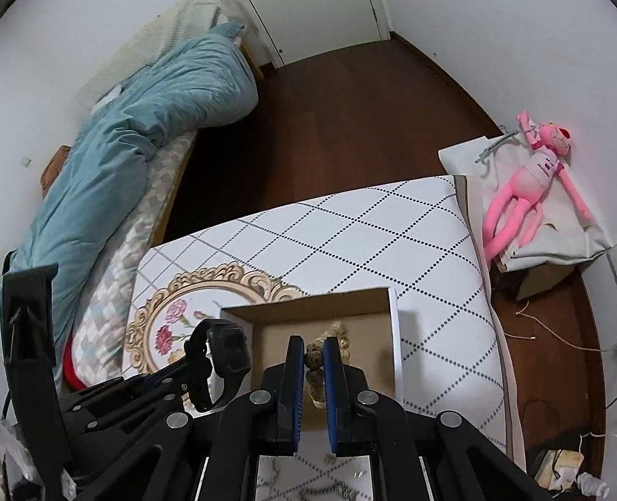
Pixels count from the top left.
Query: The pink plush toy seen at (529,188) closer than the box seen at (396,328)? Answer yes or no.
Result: No.
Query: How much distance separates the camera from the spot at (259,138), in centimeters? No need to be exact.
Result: 131 centimeters.
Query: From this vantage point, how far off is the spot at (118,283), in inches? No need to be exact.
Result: 18 inches.
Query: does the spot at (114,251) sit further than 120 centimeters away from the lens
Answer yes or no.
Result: No.
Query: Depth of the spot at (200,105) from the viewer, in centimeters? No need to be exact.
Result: 73 centimeters.
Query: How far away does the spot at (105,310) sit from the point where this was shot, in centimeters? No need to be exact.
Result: 43 centimeters.
